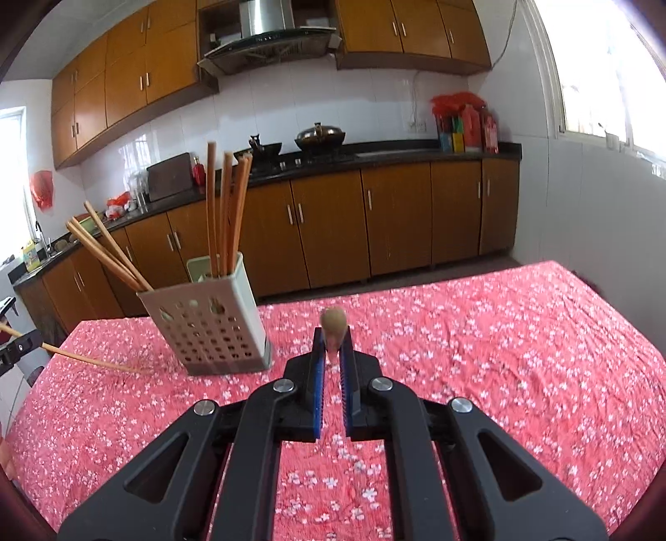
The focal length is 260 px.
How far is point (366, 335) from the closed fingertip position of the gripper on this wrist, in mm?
237

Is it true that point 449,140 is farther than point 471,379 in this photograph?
Yes

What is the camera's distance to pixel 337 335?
10.7 centimetres

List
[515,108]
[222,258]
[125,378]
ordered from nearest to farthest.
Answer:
[222,258] → [125,378] → [515,108]

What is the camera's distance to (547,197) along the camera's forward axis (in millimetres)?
1182

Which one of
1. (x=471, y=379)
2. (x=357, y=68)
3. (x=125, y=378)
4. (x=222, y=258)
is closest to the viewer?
(x=222, y=258)

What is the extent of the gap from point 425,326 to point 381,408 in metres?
0.308

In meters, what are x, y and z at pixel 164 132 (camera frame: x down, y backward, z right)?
(-1.112, -1.528, -1.357)

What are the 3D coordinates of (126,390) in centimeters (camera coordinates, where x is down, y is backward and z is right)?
(18.7, -27.1, -32.1)

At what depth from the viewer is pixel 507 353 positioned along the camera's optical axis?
0.883ft

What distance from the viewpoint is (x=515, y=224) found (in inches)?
61.63

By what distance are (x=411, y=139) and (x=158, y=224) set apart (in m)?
1.914

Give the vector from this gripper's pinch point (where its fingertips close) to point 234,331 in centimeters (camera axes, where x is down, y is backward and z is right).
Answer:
(3.4, -15.0, -11.5)

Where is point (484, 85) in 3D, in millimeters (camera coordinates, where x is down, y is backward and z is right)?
(-1490, -1385, 1219)

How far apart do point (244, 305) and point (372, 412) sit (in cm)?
22.8

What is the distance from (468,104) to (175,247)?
2210mm

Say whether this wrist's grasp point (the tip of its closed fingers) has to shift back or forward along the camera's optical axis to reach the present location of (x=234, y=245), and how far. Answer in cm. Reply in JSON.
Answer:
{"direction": "forward", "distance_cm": 9.9}

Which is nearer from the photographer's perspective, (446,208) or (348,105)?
(446,208)

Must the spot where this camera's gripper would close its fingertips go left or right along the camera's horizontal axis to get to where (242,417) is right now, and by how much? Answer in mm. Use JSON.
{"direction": "left", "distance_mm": 27}

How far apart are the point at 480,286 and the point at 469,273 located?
135.1 centimetres

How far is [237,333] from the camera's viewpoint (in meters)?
0.281

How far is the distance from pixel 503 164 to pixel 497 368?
1.671m

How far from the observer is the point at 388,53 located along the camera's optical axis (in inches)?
46.47

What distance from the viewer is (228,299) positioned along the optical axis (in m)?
0.256

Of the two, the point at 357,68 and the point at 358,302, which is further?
the point at 357,68

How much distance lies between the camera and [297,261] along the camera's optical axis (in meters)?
1.526

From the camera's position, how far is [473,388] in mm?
239
